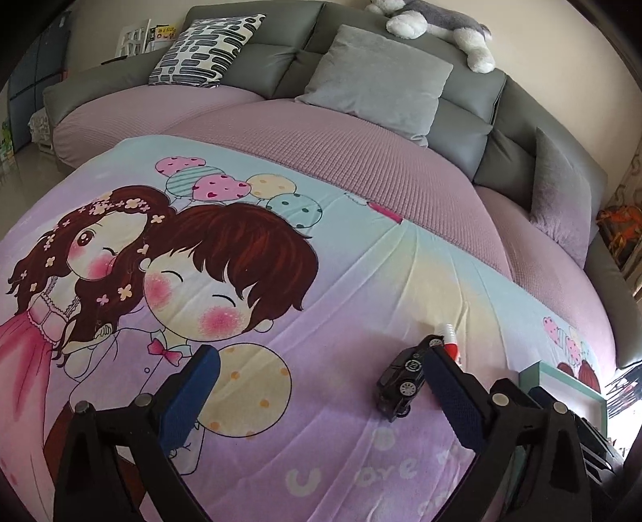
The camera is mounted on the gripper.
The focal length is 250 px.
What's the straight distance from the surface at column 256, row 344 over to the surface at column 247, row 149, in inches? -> About 12.7in.
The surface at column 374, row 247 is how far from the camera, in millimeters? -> About 248mm.
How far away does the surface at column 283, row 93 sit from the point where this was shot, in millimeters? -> About 765mm.
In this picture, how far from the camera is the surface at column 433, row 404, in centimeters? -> About 15.3cm.
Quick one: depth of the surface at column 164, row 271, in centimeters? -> About 16.4cm.
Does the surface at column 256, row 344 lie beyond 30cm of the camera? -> No.
